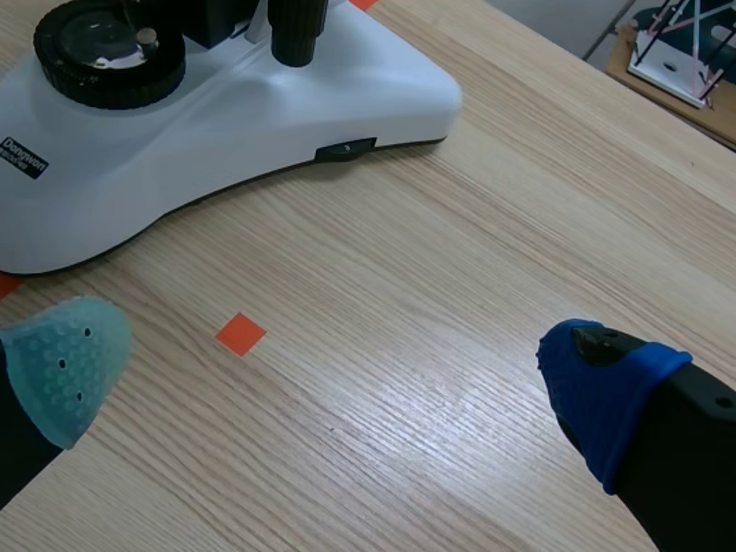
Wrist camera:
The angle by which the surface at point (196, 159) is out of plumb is 5 deg.
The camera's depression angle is 57 deg.
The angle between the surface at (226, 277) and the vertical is 90 deg.
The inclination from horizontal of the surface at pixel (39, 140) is 22 deg.
